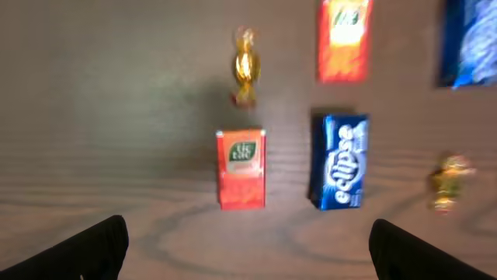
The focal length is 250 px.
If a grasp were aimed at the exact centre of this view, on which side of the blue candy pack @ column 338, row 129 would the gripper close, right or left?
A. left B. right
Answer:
A.
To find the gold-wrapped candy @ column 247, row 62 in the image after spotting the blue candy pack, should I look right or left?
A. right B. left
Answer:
B.
